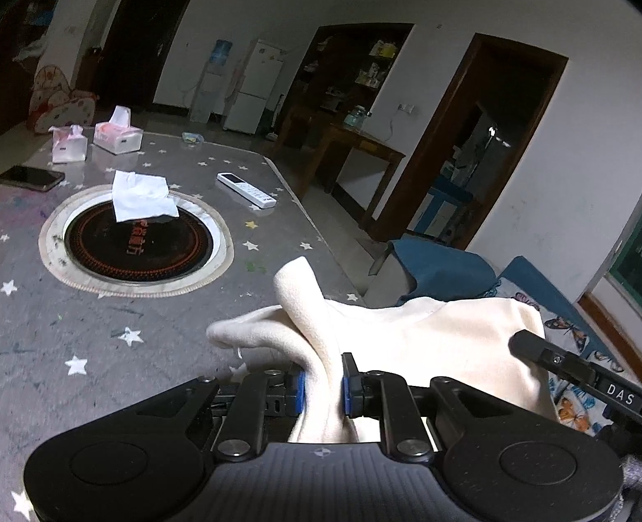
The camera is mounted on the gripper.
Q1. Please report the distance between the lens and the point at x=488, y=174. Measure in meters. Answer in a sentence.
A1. The point at x=488, y=174 sits 3.31 meters from the camera.

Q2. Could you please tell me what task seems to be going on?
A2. Handling or folding a cloth

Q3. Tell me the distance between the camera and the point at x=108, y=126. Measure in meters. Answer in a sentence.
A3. The camera depth at the point at x=108, y=126 is 0.57 meters.

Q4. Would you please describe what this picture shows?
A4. A black gripper holds a cream-coloured cloth beside a grey, star-patterned table with a round black cooktop, tissues, a phone and a white remote, in a room with wooden doorways and a fridge in the background.

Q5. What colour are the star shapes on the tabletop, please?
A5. White

